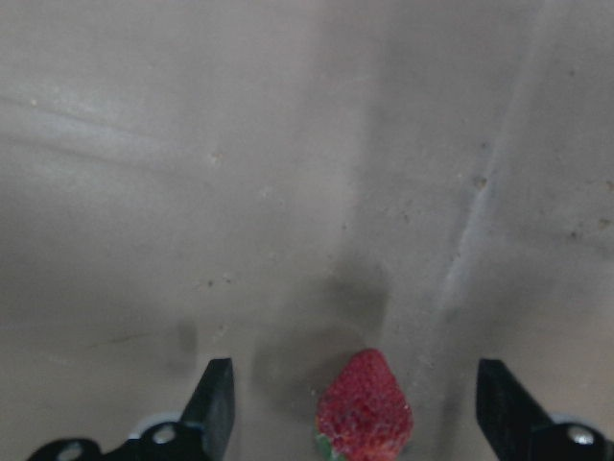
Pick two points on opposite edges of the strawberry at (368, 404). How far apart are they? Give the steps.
Real size ≈ 3.2 cm
Opposite edges: (318, 404), (408, 404)
Apparent size = 408 − 318 = 90 px
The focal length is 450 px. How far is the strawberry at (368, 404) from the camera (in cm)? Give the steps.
Depth = focal length × real size ÷ apparent size = 450 × 3.2 ÷ 90 = 16.0 cm
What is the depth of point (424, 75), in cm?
14.3
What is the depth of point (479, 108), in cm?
15.0
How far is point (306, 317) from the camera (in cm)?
15.9
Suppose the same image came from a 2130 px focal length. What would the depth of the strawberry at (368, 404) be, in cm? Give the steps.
Depth = focal length × real size ÷ apparent size = 2130 × 3.2 ÷ 90 = 75.7 cm
